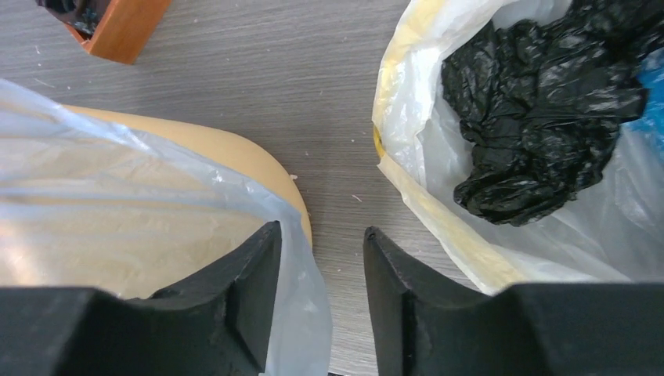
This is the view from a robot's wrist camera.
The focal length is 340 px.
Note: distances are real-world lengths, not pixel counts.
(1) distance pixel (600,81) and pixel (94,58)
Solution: 470 mm
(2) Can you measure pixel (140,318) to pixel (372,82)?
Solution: 275 mm
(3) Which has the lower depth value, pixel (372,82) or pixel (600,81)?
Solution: pixel (600,81)
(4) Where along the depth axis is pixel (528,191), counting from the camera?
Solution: 199 mm
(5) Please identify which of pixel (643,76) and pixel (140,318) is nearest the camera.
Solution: pixel (140,318)
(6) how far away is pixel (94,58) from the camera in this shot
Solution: 383 mm
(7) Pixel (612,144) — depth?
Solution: 193 mm
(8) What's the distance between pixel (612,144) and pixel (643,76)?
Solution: 38 mm
